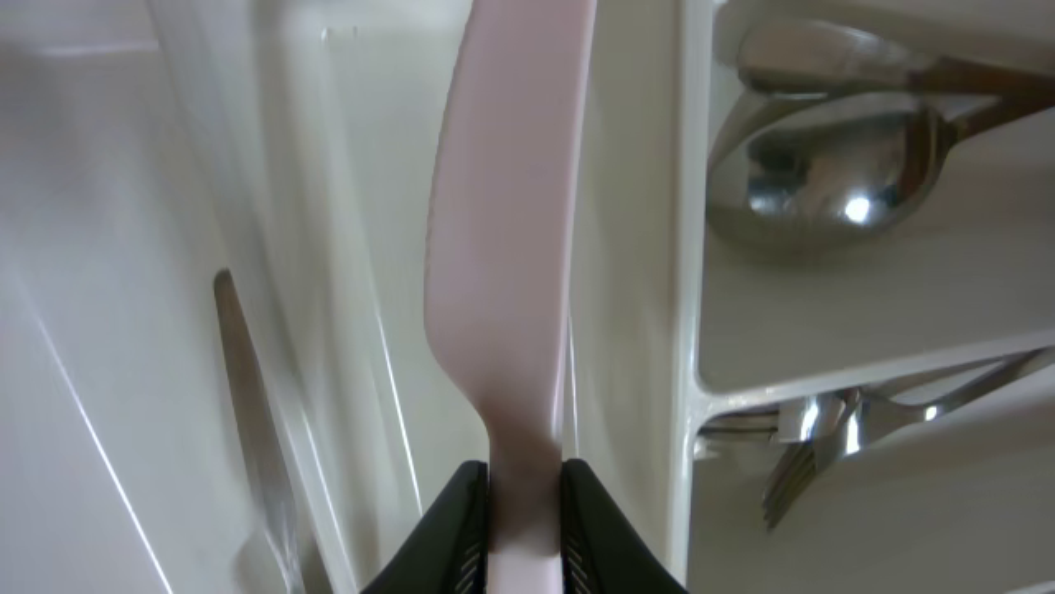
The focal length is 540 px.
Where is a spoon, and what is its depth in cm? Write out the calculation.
Pixel: (829, 172)
Opposite edges: (875, 92), (884, 227)
Apparent span = sqrt((884 - 875)**2 + (227 - 92)**2) = 135 px
Actual span ~ 3.9 cm
Distance = focal length * actual span / apparent span = 540 * 3.9 / 135 = 15.6 cm
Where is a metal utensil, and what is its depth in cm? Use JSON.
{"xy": [257, 438], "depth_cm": 15.5}
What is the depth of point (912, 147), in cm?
14.7
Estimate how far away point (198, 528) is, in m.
0.16
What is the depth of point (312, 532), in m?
0.17
